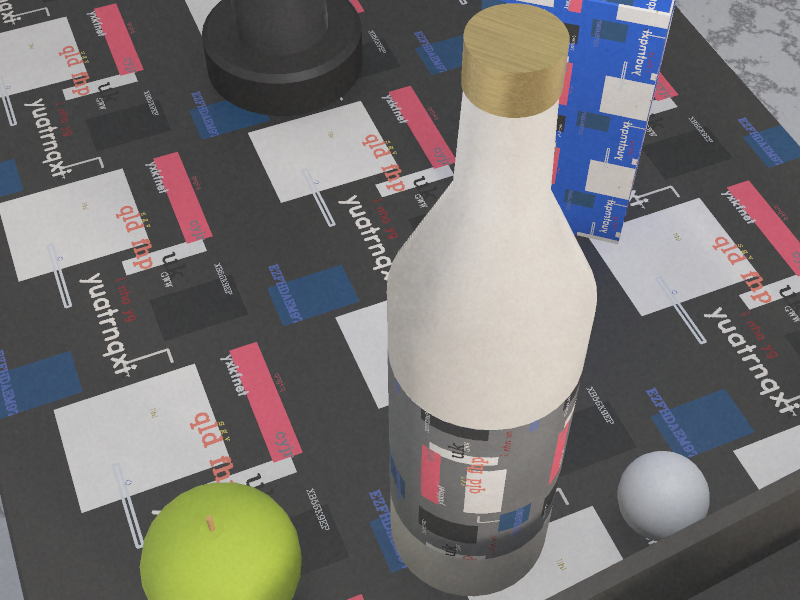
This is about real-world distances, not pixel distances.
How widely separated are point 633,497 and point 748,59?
1.28m

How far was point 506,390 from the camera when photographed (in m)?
0.40

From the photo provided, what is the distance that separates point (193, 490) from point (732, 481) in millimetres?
267

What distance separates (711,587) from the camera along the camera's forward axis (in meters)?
0.54

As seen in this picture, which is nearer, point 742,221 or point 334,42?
point 742,221

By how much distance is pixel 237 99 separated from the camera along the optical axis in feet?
2.41

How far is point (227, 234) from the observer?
0.68 metres

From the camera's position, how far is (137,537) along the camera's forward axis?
0.56 meters

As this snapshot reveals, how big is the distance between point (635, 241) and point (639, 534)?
0.617 feet

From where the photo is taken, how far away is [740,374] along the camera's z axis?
0.62 meters

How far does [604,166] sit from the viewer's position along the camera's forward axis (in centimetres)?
62.9

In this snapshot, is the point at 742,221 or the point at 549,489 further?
the point at 742,221

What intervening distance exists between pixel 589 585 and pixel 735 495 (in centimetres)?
14.2

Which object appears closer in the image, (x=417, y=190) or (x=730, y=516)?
(x=730, y=516)

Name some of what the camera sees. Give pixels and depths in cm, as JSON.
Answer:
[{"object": "ball", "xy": [662, 494], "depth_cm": 53.0}]

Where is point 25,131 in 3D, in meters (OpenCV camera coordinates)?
(-0.237, -0.107, 0.732)

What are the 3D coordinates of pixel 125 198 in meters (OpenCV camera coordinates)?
(-0.166, -0.061, 0.697)

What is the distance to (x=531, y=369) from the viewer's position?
0.40 meters
